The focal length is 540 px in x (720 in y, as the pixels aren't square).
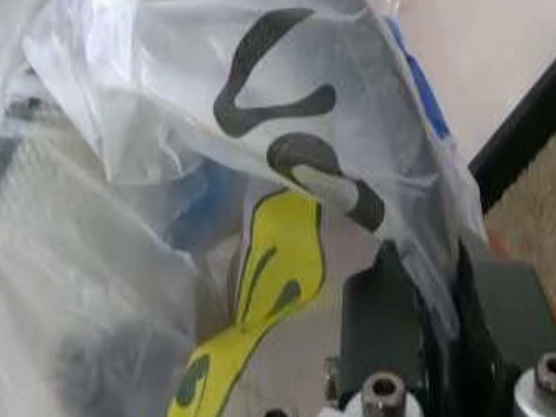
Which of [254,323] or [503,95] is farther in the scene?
[503,95]

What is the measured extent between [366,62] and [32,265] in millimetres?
152

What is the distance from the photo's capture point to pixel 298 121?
0.116 m

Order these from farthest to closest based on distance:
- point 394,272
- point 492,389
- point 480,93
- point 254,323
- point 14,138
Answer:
point 480,93, point 14,138, point 254,323, point 394,272, point 492,389

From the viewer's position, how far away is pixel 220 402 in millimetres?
162

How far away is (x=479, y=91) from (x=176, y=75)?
14.45 inches

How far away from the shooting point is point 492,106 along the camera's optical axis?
1.475 feet

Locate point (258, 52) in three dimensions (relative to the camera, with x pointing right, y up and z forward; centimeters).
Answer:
(-0.4, 2.6, 12.3)

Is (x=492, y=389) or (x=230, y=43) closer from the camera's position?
(x=492, y=389)

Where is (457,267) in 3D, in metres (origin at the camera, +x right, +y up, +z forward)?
(0.038, -0.009, 0.110)

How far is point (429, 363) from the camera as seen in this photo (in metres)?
0.096

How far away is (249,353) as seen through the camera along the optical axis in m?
0.162

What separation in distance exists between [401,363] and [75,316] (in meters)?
0.149

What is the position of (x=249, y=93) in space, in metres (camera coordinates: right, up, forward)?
(-0.006, 0.019, 0.122)

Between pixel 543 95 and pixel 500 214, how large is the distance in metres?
0.094

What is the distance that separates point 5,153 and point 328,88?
0.492 feet

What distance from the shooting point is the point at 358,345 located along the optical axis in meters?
0.096

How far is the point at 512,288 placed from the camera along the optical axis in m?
0.099

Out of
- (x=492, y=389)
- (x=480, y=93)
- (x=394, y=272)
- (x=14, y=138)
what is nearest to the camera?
(x=492, y=389)

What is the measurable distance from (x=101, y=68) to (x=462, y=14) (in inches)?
12.65

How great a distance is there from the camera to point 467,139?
0.461m

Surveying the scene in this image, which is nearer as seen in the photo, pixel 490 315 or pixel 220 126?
pixel 490 315

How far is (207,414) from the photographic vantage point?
16.3cm
